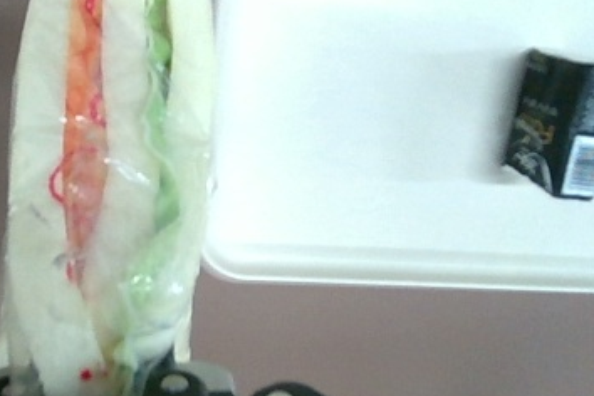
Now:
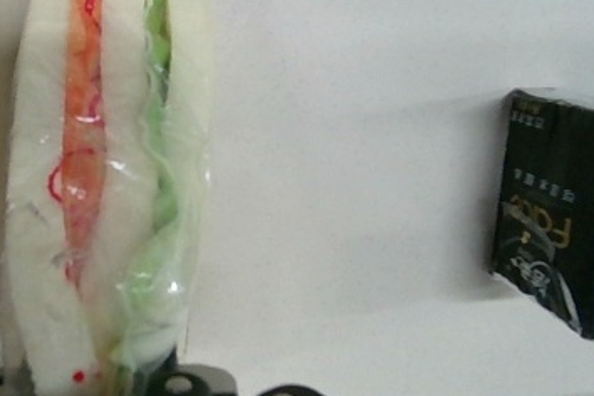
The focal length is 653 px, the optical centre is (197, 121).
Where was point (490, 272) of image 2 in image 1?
[502, 164]
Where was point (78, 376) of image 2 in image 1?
moved
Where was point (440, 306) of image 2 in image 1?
[466, 183]
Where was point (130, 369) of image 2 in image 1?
moved
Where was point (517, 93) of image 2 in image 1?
[532, 50]
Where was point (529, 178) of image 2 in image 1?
[532, 102]
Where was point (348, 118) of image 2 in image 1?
[422, 56]
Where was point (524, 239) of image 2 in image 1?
[525, 140]
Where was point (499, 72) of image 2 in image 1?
[522, 36]
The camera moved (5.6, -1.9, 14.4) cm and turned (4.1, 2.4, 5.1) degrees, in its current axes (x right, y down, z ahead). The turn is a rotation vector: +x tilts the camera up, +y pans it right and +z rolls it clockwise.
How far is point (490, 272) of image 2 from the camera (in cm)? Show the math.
Same point in image 1: (502, 164)
Lens distortion: small
Corrected for the turn = (502, 164) rotated by (-4.1, -2.4, -5.1) degrees = (476, 184)
Parallax in y = 184 - 272 = -88 px
Pixels from centre = 184 - 121 = 63 px
Depth = (focal length * move down - pixels from centre * move ahead) / parallax = (653 * (-1.9) - 63 * 14.4) / (-88) = (-1240.7 - 907.2) / (-88) = -2147.9 / (-88) = 24.4 cm
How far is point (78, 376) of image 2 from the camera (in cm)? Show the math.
Same point in image 1: it moved, so can't triangulate
Estimated depth: about 11.4 cm
